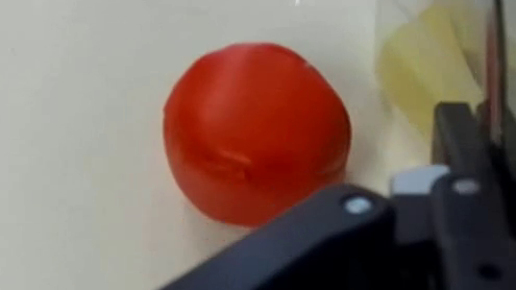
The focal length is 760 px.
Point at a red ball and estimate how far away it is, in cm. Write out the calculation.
Pixel: (256, 131)
Edges: (173, 174), (331, 84)
Size in pixels = √((331 − 173)² + (174 − 84)²) = 182 px
Real size ≈ 5.4 cm
Distance = focal length × real size ÷ size in pixels = 760 × 5.4 ÷ 182 = 22.5 cm
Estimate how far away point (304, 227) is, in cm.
11.4
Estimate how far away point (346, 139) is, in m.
0.236
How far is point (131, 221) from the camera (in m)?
0.246
